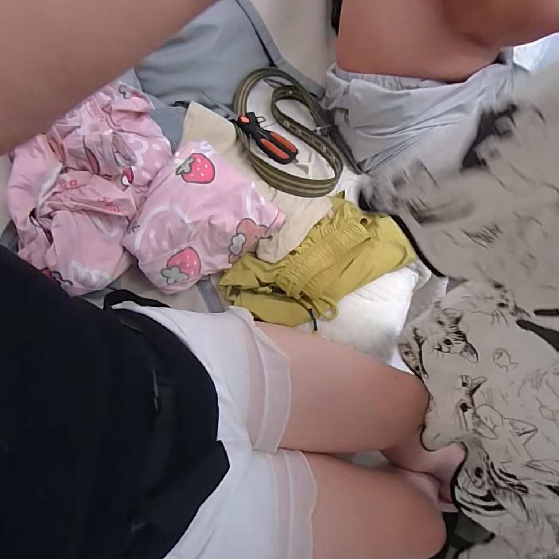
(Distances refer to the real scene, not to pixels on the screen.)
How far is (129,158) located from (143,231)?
0.110 meters

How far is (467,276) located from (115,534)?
0.394 m

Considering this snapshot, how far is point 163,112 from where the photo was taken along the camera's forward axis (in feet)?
2.196

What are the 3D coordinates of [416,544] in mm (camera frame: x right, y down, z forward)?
(184, 355, 486)

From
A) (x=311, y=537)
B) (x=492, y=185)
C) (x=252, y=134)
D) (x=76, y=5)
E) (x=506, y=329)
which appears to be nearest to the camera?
(x=76, y=5)

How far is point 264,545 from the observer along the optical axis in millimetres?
413

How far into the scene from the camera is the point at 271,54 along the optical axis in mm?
776

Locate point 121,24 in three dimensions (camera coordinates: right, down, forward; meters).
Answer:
(-0.071, -0.115, 0.163)

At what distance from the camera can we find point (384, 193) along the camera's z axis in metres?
0.292

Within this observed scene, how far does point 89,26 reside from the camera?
0.510 ft

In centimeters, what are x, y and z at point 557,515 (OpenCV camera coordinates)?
(29.6, 25.1, 38.5)

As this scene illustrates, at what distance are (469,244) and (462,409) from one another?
182mm

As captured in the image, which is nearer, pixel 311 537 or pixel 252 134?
pixel 311 537

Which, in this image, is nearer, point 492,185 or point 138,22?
point 138,22

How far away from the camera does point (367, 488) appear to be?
503 millimetres

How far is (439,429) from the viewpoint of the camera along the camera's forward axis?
0.448m

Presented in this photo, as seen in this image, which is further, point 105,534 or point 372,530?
point 372,530

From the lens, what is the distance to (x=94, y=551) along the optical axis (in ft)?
0.986

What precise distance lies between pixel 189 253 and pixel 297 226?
0.598ft

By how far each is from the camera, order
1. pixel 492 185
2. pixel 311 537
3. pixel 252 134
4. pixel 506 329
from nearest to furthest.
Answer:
1. pixel 492 185
2. pixel 506 329
3. pixel 311 537
4. pixel 252 134

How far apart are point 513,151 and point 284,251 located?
1.263 feet

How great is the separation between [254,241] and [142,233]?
0.564ft

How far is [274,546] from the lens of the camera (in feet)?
1.358
